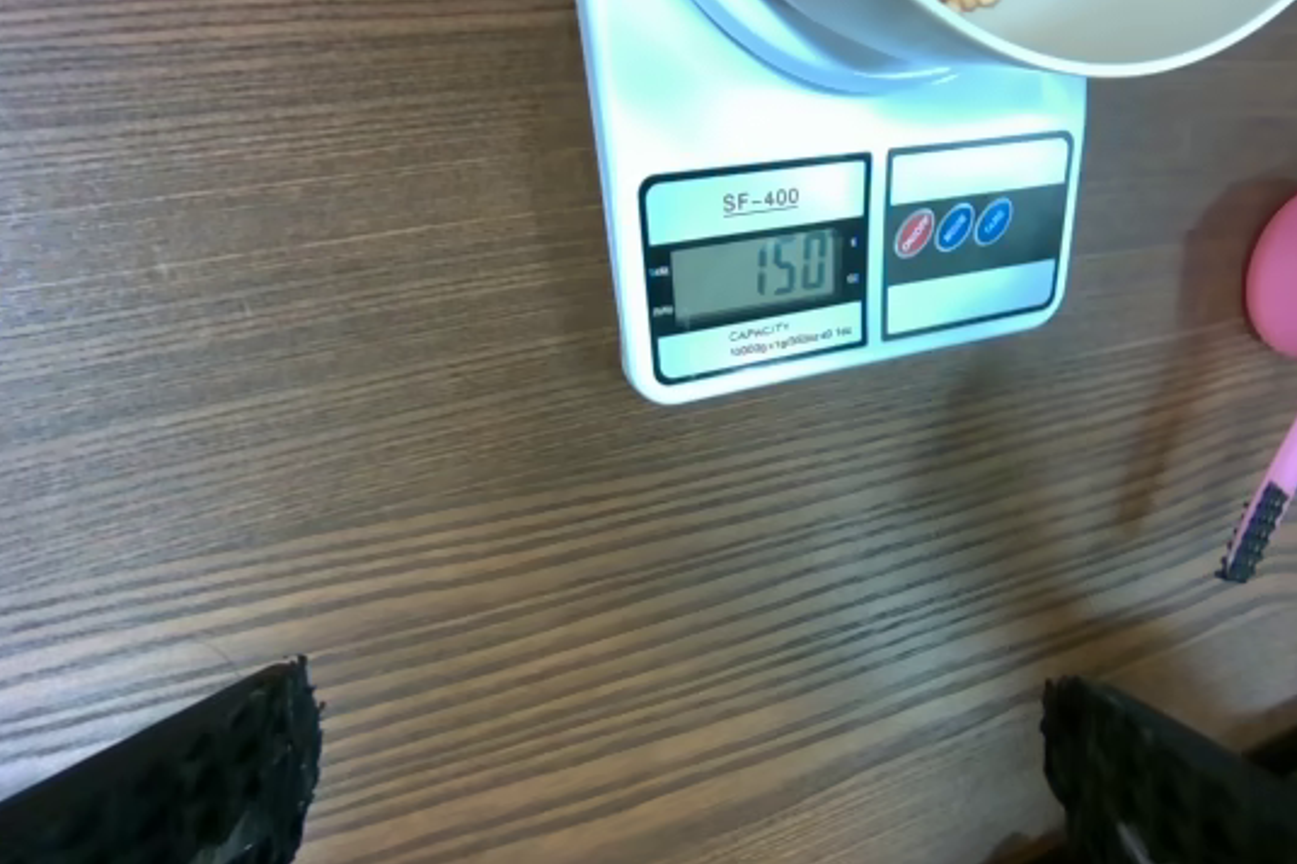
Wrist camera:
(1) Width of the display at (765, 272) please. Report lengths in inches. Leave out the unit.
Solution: 0.7
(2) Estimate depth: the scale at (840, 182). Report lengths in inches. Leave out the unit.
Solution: 8.4
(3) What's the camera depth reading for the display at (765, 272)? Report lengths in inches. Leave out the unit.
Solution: 8.5
